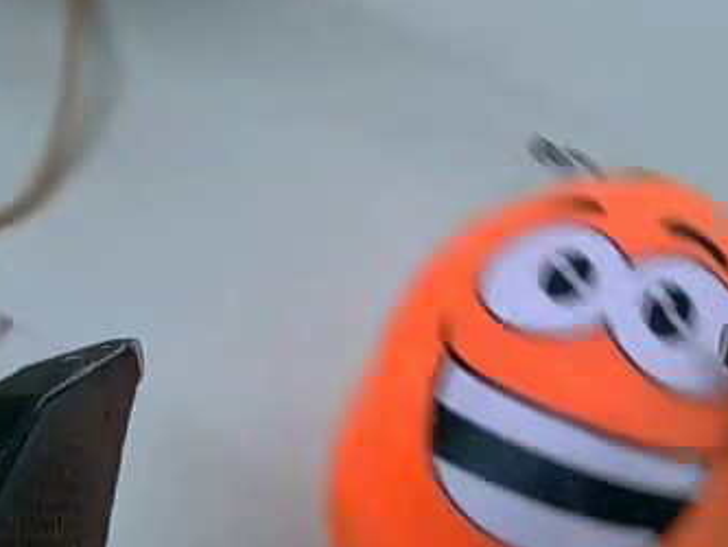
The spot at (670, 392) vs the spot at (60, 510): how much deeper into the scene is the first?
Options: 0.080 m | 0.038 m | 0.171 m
0.038 m

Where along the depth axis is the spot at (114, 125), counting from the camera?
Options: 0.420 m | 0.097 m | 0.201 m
0.201 m

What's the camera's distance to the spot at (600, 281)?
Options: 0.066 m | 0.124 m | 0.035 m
0.124 m

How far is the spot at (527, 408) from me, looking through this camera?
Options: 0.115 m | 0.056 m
0.115 m

